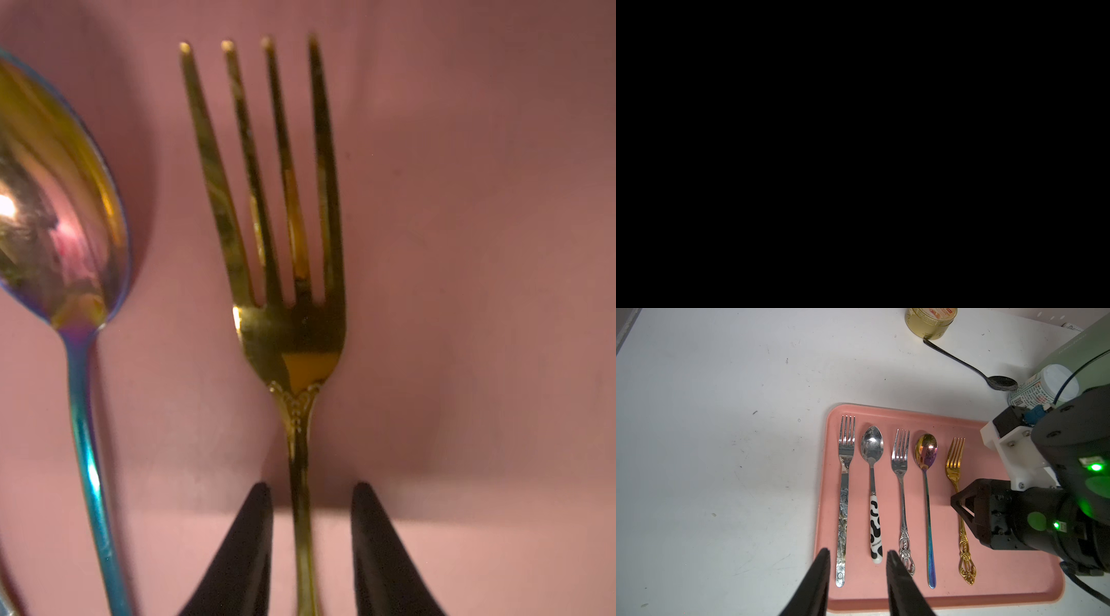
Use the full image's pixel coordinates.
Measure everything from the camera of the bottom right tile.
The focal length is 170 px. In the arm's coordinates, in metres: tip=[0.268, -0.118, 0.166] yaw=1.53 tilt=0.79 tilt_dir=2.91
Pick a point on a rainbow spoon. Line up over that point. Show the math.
Rainbow spoon: pixel (926, 448)
Going straight down, the gripper lands at: (839, 532)
Offset right in the picture ≈ 0.131 m
Offset up in the picture ≈ 0.114 m
Picture right, in the arm's axes = (cos(yaw), sin(yaw)) = (cos(1.53), sin(1.53)) = (0.041, 0.999)
Picture up, in the arm's axes = (-sin(yaw), cos(yaw)) = (-0.999, 0.041)
Move = offset right × picture right + offset up × picture up = 0.131 × (0.041, 0.999) + 0.114 × (-0.999, 0.041) = (-0.109, 0.136) m
Goal = tip + move = (0.268, -0.118) + (-0.109, 0.136) = (0.159, 0.018) m
Length of the move = √((-0.109)² + 0.136²) = 0.174 m
Lined up to begin with (within 0.02 m)? 0.174 ≥ 0.02, so no
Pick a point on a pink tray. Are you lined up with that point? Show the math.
Pink tray: pixel (1016, 575)
Going straight down, the gripper lands at: (839, 532)
Offset right in the picture ≈ 0.274 m
Offset up in the picture ≈ -0.063 m
Picture right, in the arm's axes = (cos(yaw), sin(yaw)) = (cos(1.53), sin(1.53)) = (0.041, 0.999)
Picture up, in the arm's axes = (-sin(yaw), cos(yaw)) = (-0.999, 0.041)
Move = offset right × picture right + offset up × picture up = 0.274 × (0.041, 0.999) + (-0.063) × (-0.999, 0.041) = (0.074, 0.271) m
Goal = tip + move = (0.268, -0.118) + (0.074, 0.271) = (0.342, 0.153) m
Length of the move = √(0.074² + 0.271²) = 0.281 m
Lined up (within 0.02 m)? 0.281 ≥ 0.02, so no
